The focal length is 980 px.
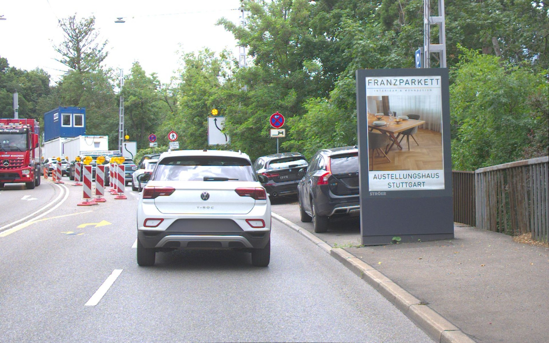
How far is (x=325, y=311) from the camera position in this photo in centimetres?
945

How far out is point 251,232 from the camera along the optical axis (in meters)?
12.0

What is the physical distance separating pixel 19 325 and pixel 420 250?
673cm

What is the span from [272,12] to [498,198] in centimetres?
3018

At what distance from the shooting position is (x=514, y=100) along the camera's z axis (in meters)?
21.9

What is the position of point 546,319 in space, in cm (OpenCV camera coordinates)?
(226, 125, 810)

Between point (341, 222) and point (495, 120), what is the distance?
5765mm

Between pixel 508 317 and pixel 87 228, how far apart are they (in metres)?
12.7

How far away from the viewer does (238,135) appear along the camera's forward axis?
54.6 m

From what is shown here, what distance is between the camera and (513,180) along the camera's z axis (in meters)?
15.4

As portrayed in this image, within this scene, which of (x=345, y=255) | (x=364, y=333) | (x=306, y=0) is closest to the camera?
(x=364, y=333)

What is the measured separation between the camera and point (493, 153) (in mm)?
24357

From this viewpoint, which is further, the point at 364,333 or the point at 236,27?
the point at 236,27

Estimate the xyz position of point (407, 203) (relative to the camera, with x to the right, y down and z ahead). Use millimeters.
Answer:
(2010, 520, 14637)

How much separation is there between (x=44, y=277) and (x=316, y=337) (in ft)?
16.0

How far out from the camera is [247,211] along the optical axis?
12.1 metres

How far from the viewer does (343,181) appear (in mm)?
17467

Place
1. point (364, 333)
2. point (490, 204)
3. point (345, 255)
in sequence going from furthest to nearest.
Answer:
point (490, 204)
point (345, 255)
point (364, 333)

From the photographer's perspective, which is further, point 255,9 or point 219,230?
point 255,9

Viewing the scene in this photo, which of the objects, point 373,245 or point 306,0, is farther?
point 306,0

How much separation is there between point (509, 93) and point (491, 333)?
591 inches

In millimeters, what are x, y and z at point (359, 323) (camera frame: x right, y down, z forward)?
(794, 1410, 8956)

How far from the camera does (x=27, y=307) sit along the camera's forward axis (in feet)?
31.7
